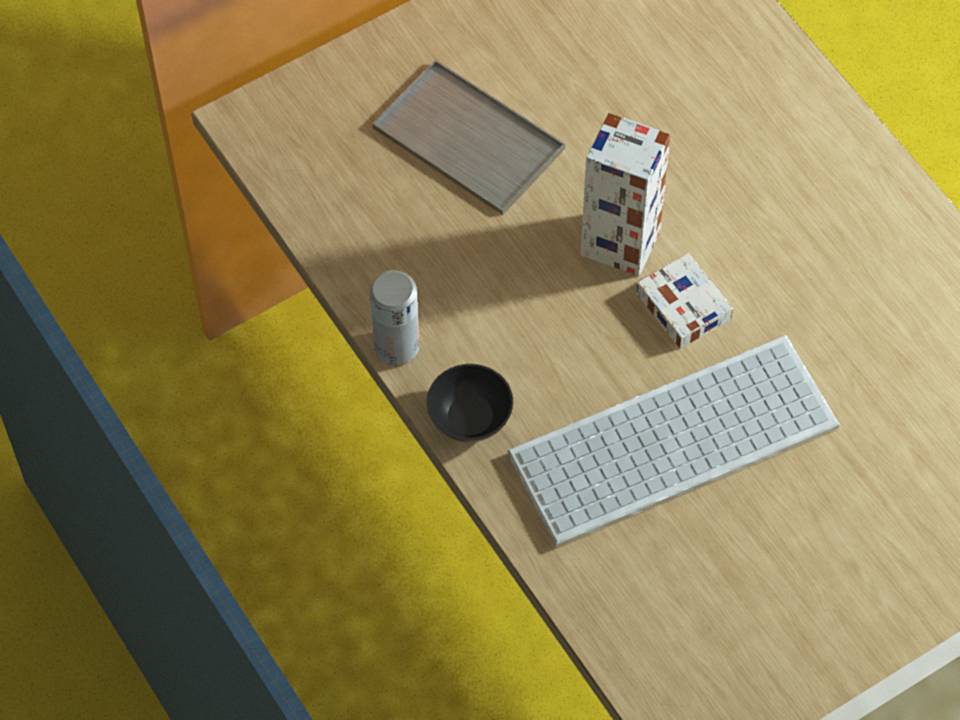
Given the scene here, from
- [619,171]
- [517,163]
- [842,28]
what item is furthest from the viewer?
[842,28]

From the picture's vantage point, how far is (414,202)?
307.5 centimetres

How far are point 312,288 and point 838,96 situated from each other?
696 mm

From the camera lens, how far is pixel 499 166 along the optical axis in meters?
3.096

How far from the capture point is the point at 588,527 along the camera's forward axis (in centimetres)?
284.6

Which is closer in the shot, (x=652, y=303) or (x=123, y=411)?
(x=652, y=303)

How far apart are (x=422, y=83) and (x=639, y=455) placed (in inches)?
22.95

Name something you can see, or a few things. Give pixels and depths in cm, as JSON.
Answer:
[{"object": "box", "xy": [624, 193], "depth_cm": 288.3}, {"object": "keyboard", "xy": [671, 440], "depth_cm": 289.6}]

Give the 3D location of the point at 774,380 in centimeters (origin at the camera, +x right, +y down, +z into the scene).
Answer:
(33.9, 2.4, 293.3)

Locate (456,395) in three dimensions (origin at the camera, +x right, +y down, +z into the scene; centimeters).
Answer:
(-2.7, 4.1, 293.8)

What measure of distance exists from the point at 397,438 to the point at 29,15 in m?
0.964

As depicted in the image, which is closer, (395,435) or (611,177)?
(611,177)

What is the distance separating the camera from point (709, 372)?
9.653 feet

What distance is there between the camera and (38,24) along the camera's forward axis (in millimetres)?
4032

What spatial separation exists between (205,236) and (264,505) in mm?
396

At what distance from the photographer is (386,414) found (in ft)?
12.097

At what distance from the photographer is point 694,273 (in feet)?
9.815

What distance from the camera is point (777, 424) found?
114.51 inches
